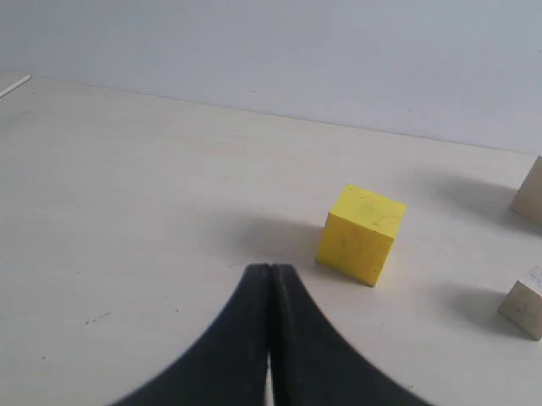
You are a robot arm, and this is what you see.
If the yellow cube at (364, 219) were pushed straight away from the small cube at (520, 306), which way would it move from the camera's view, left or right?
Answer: left
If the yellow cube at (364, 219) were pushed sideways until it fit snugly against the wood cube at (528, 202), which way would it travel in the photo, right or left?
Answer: right
